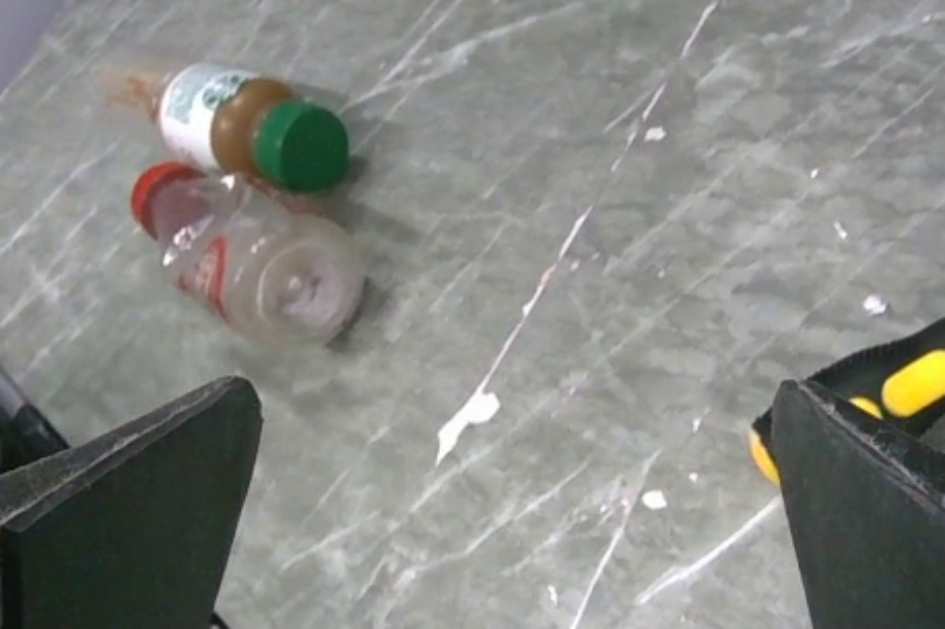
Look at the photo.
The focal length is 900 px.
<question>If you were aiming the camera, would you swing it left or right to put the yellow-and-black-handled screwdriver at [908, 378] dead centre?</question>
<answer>right</answer>
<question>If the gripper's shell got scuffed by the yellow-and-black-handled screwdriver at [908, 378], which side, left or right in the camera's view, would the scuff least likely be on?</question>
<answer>left</answer>
